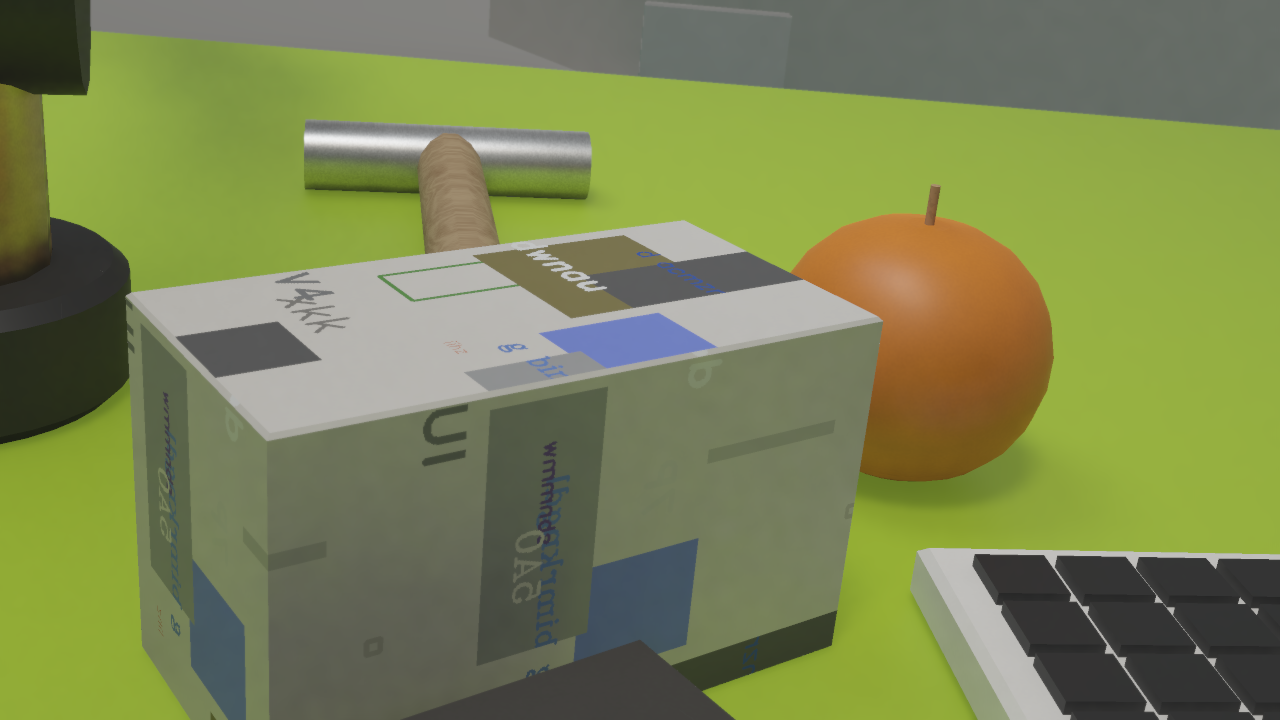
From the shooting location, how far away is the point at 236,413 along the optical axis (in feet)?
0.77

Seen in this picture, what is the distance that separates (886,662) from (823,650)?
13 mm

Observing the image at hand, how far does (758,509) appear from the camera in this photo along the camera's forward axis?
0.29 meters

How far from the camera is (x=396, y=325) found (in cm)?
26.9

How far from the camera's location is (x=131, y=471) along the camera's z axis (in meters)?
0.37

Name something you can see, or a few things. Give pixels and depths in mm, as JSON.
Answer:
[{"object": "box", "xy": [490, 470], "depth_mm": 251}]

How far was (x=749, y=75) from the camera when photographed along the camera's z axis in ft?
9.79

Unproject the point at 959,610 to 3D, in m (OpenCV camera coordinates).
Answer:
(0.067, 0.052, 0.317)

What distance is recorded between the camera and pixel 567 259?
30.9 centimetres

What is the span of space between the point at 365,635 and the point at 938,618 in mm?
134

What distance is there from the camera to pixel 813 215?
61.8 cm

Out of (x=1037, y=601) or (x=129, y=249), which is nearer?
(x=1037, y=601)

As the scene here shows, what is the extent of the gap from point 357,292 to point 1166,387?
0.964 ft

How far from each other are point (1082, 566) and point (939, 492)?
0.225ft

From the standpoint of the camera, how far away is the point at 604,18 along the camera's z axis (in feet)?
16.38

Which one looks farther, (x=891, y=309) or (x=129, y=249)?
(x=129, y=249)

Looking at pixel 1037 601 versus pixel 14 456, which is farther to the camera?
pixel 14 456

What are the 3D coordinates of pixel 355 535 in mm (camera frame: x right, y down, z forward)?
(-45, 28, 240)
